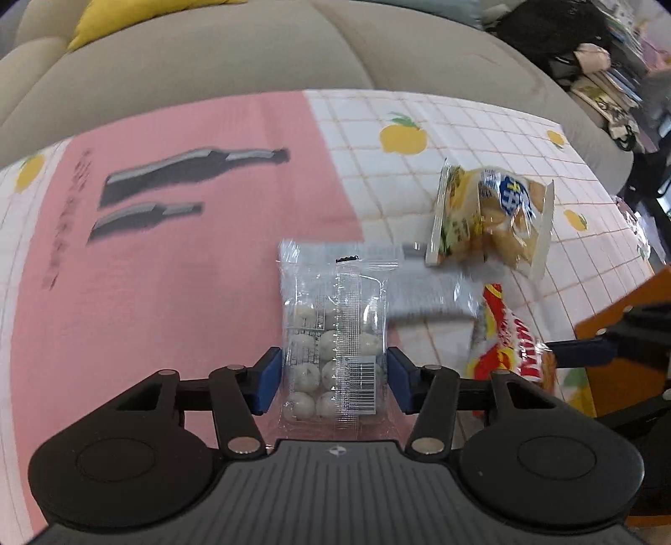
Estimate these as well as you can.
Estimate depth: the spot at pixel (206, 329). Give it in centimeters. Approximately 17.5 centimeters
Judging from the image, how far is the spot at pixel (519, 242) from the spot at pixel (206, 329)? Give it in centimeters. Approximately 21.2 centimeters
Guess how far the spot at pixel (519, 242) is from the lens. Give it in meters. Approximately 0.188 meters
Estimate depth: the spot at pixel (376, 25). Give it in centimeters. Approximately 48.5 centimeters
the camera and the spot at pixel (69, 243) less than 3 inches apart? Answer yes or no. No
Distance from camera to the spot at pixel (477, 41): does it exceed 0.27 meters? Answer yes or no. Yes
